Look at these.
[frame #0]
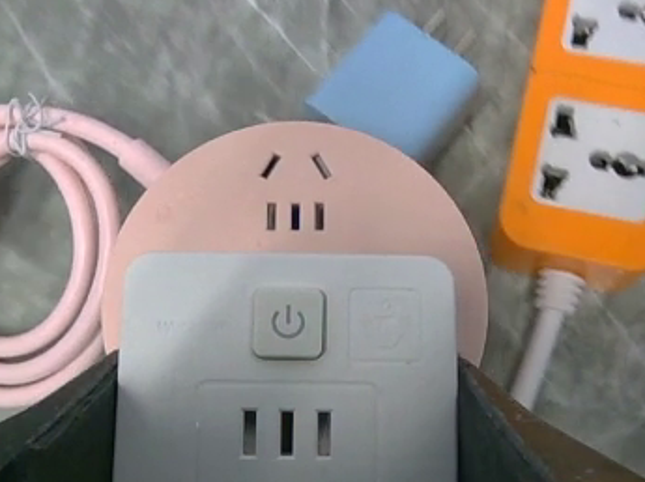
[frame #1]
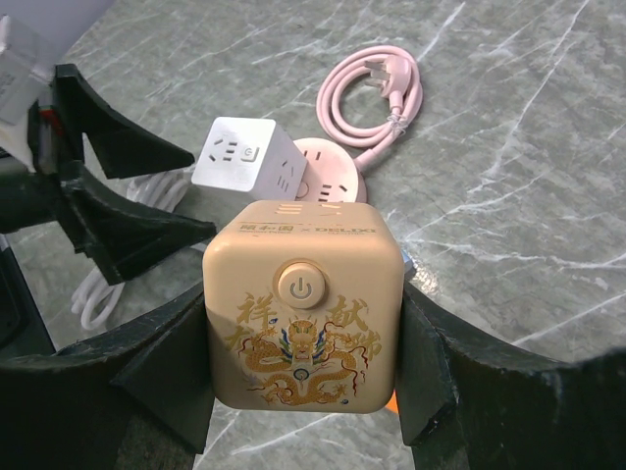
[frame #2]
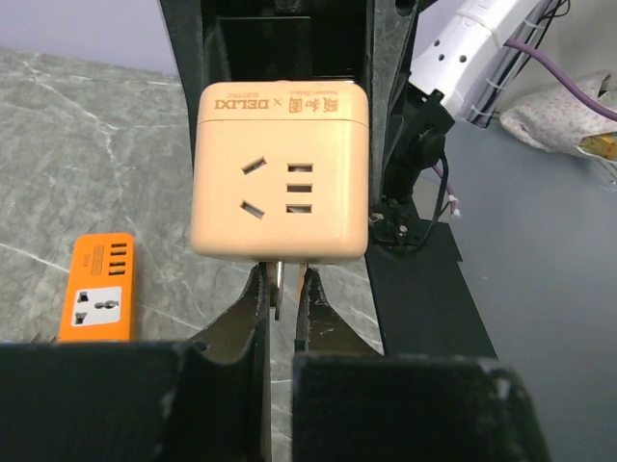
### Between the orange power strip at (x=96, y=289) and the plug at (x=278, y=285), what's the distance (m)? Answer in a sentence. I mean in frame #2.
In the real scene, the orange power strip at (x=96, y=289) and the plug at (x=278, y=285) are separated by 0.244 meters, point to point.

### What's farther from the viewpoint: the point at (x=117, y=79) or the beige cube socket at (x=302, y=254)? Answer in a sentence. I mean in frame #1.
Between the point at (x=117, y=79) and the beige cube socket at (x=302, y=254), the object deeper in the scene is the point at (x=117, y=79).

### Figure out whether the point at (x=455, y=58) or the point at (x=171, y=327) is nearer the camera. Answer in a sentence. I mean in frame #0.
Comparing the point at (x=171, y=327) with the point at (x=455, y=58), the nearer to the camera is the point at (x=171, y=327).

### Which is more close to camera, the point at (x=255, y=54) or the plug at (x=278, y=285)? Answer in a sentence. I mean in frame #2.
The point at (x=255, y=54) and the plug at (x=278, y=285) differ in depth, and the closer of them is the plug at (x=278, y=285).

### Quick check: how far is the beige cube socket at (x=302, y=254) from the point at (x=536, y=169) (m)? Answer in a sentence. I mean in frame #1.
Going straight from the beige cube socket at (x=302, y=254) to the point at (x=536, y=169) covers 0.265 meters.

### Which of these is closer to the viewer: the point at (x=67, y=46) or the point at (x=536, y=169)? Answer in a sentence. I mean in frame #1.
Of the point at (x=67, y=46) and the point at (x=536, y=169), the camera is closer to the point at (x=536, y=169).

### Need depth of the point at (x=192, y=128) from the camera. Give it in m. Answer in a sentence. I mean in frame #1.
Looking through the camera, the point at (x=192, y=128) is about 0.436 meters away.

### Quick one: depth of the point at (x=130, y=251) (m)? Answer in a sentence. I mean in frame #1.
The distance from the camera to the point at (x=130, y=251) is 0.278 meters.

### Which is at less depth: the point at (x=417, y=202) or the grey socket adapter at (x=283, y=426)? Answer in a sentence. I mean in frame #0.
Measured from the camera, the closer of the point at (x=417, y=202) and the grey socket adapter at (x=283, y=426) is the grey socket adapter at (x=283, y=426).

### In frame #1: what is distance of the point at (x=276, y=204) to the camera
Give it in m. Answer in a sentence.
From where the picture was taken, the point at (x=276, y=204) is about 0.145 meters away.

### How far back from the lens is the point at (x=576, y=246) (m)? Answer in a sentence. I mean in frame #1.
The photo places the point at (x=576, y=246) at a depth of 0.267 meters.

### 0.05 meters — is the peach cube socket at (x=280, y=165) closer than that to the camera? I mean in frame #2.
No

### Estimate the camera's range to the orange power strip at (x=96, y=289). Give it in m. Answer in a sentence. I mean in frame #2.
The distance from the camera to the orange power strip at (x=96, y=289) is 0.306 meters.

